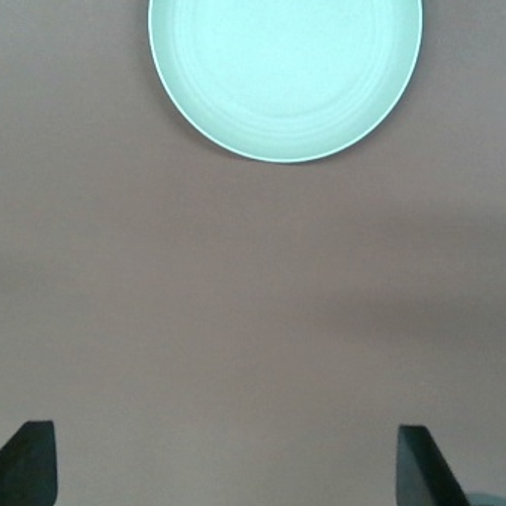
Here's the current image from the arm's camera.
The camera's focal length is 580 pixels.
Seen from my wrist camera, is the pale mint-green ringed plate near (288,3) above or below my line, and how far? Roughly is fine. Reply in plain English.

Roughly 0.21 metres up.

Is the pale mint-green ringed plate left or right of the gripper, and by how much? Roughly is fine. Reply in plain English.

0.03 metres right, more or less.

How deep is the pale mint-green ringed plate relative to the fingertips, in the gripper's pointing direction? Roughly is fine. Reply in plain English.

Approx. 0.35 metres.

